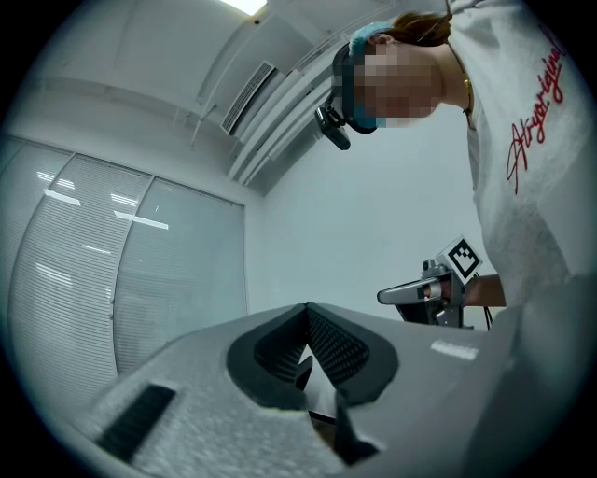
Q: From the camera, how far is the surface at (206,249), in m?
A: I'd say 1.253 metres.
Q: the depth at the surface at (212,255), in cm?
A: 127.2 centimetres or so.
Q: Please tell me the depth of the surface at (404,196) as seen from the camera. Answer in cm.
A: About 76.4 centimetres from the camera.
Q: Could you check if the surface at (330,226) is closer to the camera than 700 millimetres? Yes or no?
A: No
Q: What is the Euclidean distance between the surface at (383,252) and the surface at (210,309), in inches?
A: That's roughly 57.0 inches.
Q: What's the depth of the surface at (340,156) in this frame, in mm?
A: Roughly 1206 millimetres.
